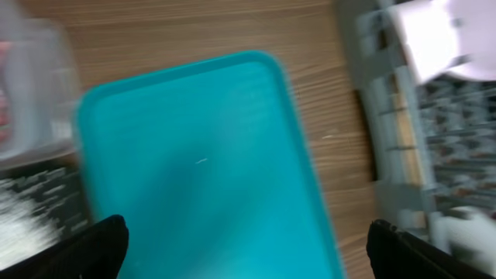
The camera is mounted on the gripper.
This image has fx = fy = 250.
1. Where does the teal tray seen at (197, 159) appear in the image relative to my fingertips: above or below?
Above
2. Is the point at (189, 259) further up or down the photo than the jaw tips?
Down
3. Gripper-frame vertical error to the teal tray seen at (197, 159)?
11.5 cm down
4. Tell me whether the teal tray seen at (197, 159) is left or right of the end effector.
Left
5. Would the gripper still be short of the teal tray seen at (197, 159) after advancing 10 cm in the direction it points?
Yes
